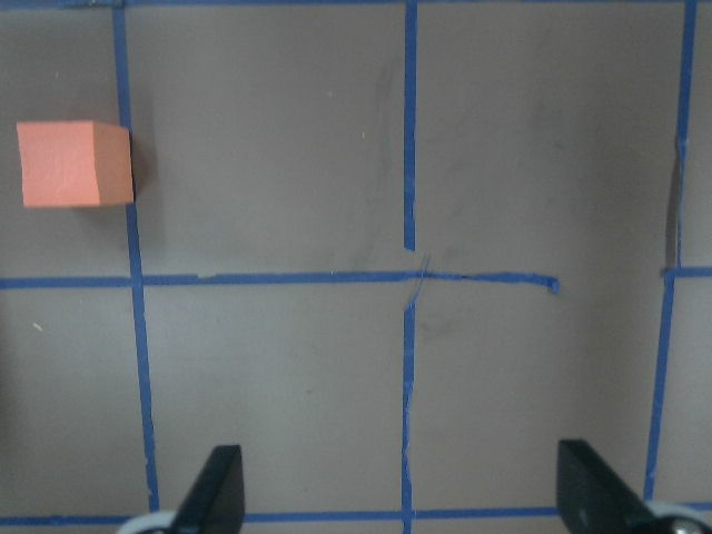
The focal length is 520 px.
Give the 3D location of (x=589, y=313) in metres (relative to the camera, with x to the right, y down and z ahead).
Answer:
(0.213, 0.041, 0.475)

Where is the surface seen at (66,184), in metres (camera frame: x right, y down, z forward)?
(-0.222, -0.065, 0.393)

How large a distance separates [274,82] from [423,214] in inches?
6.70

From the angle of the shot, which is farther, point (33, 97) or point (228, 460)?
point (33, 97)

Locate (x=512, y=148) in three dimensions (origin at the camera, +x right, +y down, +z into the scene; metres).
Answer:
(0.135, -0.105, 0.450)

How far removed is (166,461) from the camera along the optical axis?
0.49 m

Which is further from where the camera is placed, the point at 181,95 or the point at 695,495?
the point at 695,495

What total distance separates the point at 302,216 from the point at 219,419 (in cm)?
20.8

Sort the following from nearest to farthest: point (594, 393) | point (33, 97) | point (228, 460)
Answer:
point (228, 460) < point (33, 97) < point (594, 393)

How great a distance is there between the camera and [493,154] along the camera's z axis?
1.477 feet

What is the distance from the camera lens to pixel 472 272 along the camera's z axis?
467 mm

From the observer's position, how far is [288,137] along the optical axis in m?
0.45

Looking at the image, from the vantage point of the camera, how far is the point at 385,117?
44.4 cm

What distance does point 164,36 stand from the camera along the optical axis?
1.414 feet

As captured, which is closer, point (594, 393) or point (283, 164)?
point (283, 164)

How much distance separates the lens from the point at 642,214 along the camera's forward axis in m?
0.46

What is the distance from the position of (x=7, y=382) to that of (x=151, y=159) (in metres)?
0.25

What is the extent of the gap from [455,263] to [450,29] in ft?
0.65

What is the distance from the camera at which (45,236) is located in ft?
1.50

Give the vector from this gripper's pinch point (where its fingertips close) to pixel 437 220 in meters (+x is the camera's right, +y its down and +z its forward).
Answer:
(0.059, -0.100, 0.299)

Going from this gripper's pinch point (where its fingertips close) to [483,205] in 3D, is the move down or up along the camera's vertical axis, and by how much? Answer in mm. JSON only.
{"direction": "up", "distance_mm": 114}

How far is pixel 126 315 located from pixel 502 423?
0.36 meters

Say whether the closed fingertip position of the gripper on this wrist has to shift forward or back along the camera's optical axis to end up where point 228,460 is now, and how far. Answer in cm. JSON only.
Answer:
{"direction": "back", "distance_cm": 2.6}

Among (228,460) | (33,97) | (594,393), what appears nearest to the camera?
(228,460)

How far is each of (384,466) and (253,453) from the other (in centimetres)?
12.7

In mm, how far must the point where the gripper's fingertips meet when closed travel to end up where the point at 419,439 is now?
353

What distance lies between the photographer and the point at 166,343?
0.47 metres
